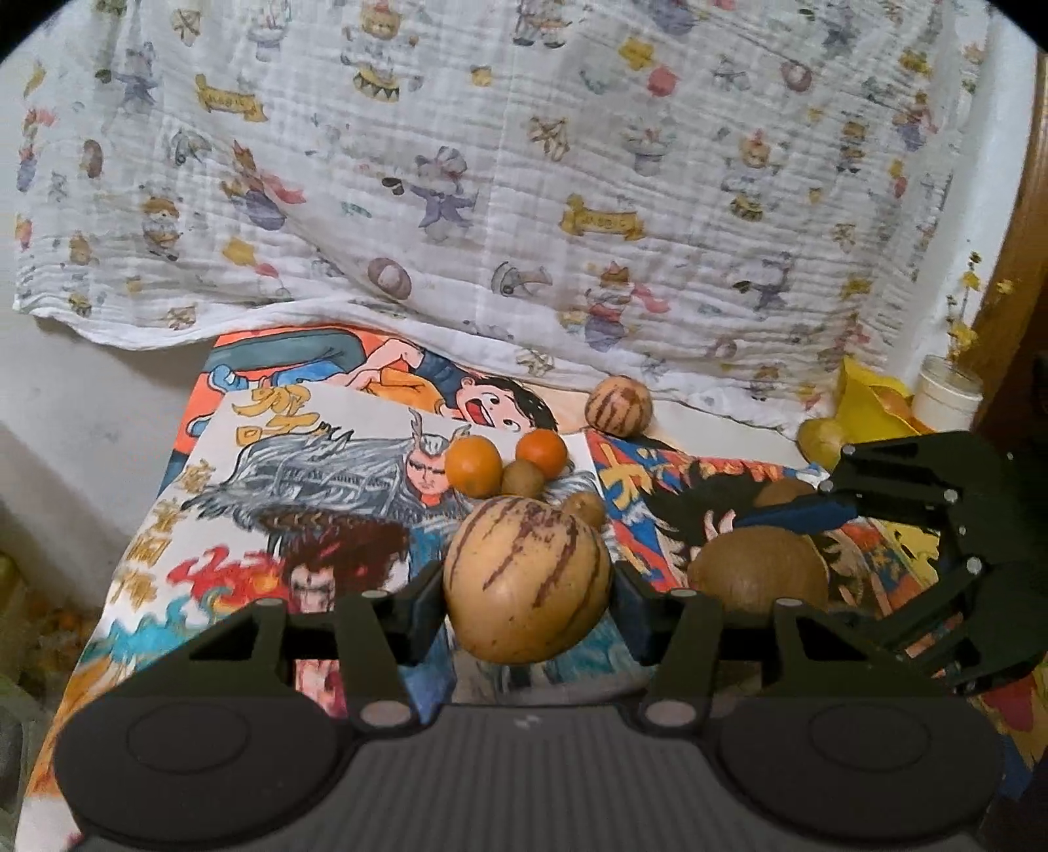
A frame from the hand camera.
**Question:** The tan striped melon at (528, 580) width?
**Answer:** 4.9 centimeters.

**Question:** i need the depth for the tan striped melon at (528, 580)
**Answer:** 12.8 centimeters.

**Question:** Order the white printed blanket at (524, 164) and the comic-print cloth at (315, 479) by distance to the camera: which is closest?
**Answer:** The comic-print cloth.

